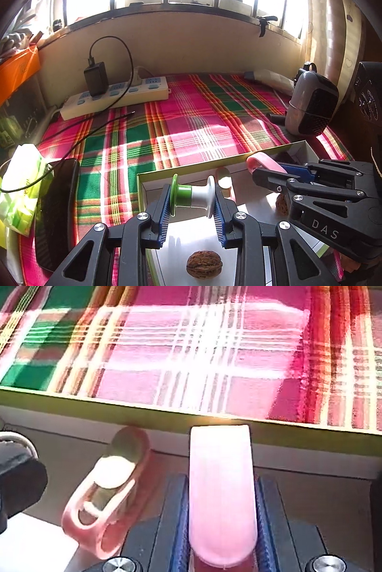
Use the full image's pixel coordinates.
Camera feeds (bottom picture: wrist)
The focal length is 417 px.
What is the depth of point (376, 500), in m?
0.130
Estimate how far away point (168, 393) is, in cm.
18.7
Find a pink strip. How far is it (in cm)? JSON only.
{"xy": [221, 491], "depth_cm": 10.5}
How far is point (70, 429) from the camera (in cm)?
17.2
